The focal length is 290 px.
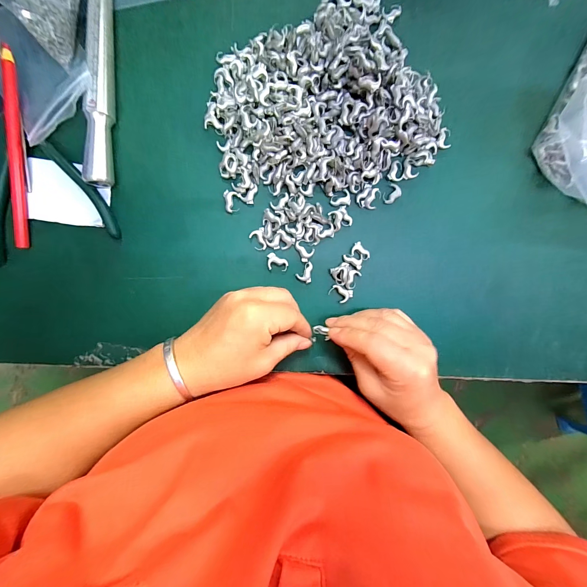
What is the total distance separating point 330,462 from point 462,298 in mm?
224

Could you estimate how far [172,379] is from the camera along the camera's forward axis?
211mm

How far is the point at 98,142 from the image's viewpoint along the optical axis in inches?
9.96

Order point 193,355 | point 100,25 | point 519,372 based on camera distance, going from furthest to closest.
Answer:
1. point 519,372
2. point 100,25
3. point 193,355

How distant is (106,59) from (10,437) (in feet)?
1.013

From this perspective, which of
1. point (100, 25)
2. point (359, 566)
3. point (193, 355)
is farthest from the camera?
point (100, 25)

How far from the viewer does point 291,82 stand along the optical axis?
0.863ft

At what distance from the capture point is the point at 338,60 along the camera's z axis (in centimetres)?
25.8

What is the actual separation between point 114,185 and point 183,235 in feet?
0.252

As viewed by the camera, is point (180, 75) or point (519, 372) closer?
point (180, 75)

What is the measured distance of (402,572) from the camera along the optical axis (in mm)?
142

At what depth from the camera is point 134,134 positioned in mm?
269

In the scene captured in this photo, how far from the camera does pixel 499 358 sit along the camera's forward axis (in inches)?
12.22

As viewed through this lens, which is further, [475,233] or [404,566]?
[475,233]

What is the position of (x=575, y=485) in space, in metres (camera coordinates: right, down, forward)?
(1.038, 0.704, 1.055)

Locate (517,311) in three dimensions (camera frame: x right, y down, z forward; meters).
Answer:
(0.243, 0.020, 0.313)

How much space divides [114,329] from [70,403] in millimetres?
91

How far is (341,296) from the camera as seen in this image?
29.2 cm

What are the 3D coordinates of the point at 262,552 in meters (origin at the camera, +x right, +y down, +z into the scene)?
(-0.014, 0.120, 0.133)

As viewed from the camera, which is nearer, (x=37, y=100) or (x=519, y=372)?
(x=37, y=100)

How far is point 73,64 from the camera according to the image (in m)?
0.258

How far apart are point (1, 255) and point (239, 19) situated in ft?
1.027

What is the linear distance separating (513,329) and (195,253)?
1.138 feet
